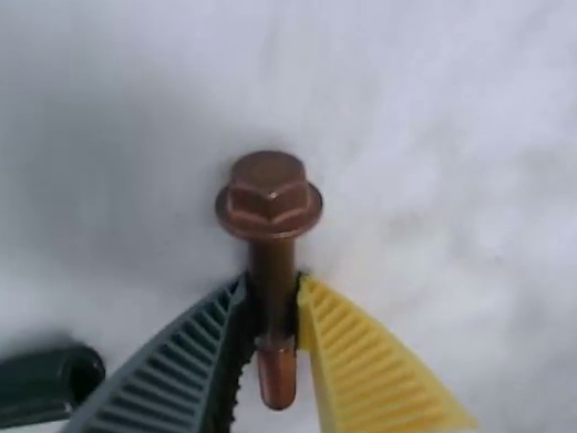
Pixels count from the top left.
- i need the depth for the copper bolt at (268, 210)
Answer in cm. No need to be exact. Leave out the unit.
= 10
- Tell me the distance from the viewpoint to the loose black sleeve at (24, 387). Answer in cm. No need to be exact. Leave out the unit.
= 13
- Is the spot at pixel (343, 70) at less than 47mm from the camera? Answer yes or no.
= no
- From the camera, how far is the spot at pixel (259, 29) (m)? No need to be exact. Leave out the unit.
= 0.09
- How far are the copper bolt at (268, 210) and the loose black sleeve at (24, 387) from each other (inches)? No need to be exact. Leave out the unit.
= 3
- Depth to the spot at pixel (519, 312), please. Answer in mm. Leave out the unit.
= 127
